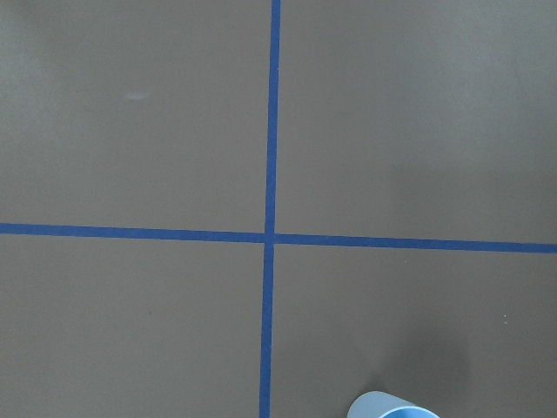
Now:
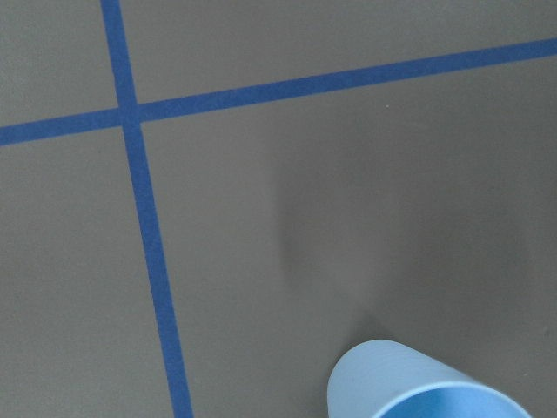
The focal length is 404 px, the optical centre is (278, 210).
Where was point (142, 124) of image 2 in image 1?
[275, 244]
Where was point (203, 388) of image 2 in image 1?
[277, 400]
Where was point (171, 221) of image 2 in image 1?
[279, 300]
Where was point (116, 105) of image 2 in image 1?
[263, 232]
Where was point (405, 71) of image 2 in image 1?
[418, 244]
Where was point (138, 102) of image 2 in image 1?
[275, 232]
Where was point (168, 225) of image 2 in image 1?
[277, 301]
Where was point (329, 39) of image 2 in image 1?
[380, 219]
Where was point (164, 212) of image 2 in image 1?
[277, 294]
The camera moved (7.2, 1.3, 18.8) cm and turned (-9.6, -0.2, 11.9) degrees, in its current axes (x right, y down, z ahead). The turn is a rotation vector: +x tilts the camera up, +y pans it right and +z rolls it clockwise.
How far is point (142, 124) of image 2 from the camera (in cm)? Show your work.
In image 1: (275, 244)
Lens distortion: small
With the camera's turn undone = (275, 244) rotated by (9.6, 0.2, -11.9) degrees = (276, 176)
Shift in x = 276 - 142 = 134 px
Pixels from centre = 276 - 278 = -2 px
Depth = (focal length · move right - pixels from centre · move ahead) / shift = (404 · 7.2 - (-2) · 18.8) / 134 = (2908.8 - (-37.6)) / 134 = 2946.4 / 134 = 22.0 cm
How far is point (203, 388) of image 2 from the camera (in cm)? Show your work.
In image 1: (277, 400)
Lens distortion: small
With the camera's turn undone = (277, 400) rotated by (9.6, 0.2, -11.9) degrees = (309, 319)
Shift in x = 309 - 203 = 106 px
Pixels from centre = 309 - 278 = 31 px
Depth = (focal length · move right - pixels from centre · move ahead) / shift = (404 · 7.2 - 31 · 18.8) / 106 = (2908.8 - 582.8) / 106 = 2326 / 106 = 21.9 cm
